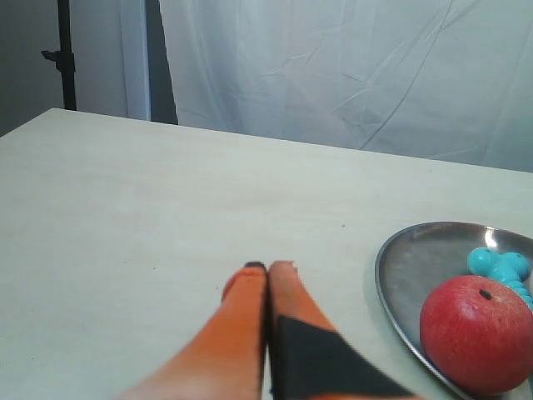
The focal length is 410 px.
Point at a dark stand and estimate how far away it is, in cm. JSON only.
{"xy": [66, 58], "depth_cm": 74.2}
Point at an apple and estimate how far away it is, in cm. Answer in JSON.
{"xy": [476, 334], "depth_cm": 28.0}
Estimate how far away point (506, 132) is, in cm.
76.5
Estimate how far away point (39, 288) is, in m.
0.353
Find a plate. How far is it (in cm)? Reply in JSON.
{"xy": [408, 267], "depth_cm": 42.4}
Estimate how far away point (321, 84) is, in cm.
77.3
